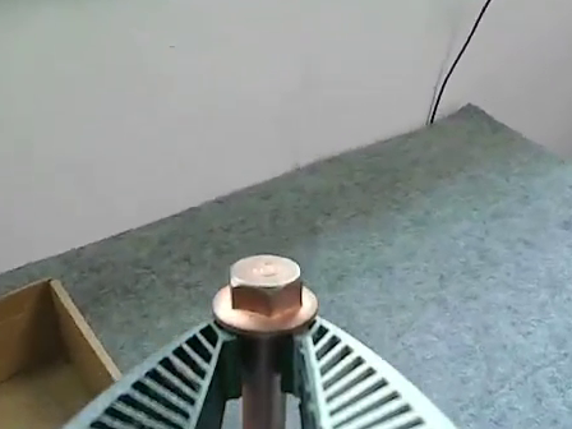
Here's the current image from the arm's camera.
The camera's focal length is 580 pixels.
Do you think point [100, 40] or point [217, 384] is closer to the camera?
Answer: point [217, 384]
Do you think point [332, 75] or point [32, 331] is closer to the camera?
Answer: point [32, 331]
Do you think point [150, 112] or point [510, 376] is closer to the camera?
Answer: point [510, 376]
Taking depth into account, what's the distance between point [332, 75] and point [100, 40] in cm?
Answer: 22.2
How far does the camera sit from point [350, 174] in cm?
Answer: 56.0
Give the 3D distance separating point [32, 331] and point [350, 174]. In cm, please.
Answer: 32.4
